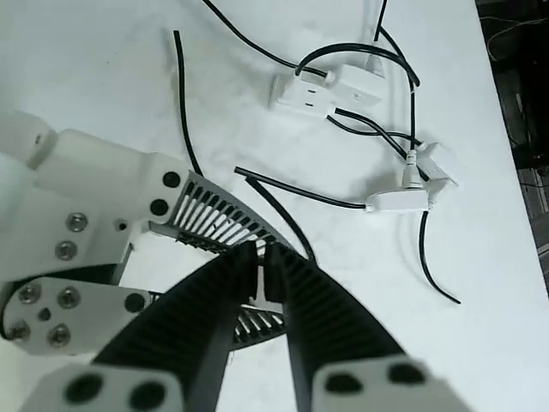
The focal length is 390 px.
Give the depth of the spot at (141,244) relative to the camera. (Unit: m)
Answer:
0.291
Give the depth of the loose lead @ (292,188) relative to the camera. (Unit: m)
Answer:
0.332
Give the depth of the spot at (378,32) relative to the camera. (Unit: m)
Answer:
0.374
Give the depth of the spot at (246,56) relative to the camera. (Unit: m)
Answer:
0.326
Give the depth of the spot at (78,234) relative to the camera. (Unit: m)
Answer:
0.125
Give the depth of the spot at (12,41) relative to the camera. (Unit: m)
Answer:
0.265
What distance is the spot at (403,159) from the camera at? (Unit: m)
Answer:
0.383
